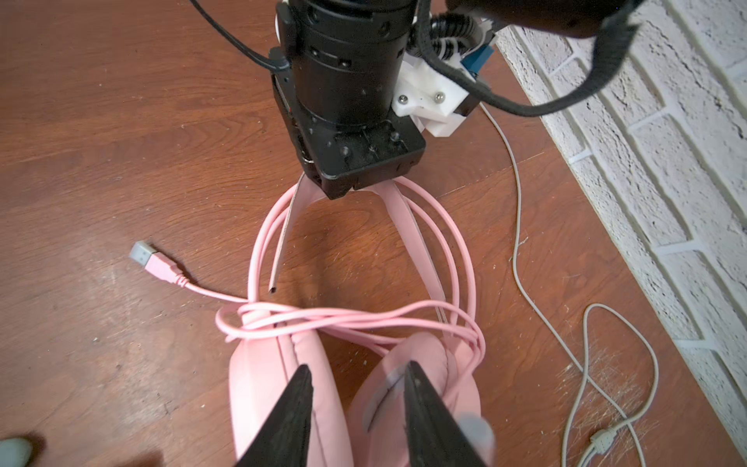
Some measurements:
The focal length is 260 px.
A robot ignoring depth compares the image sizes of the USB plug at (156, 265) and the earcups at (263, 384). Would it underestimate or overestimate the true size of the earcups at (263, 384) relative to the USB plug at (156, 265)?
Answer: Overestimate
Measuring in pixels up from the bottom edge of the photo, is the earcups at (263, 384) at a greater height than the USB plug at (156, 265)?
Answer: No
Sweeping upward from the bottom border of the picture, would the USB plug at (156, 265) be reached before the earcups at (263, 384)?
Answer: No
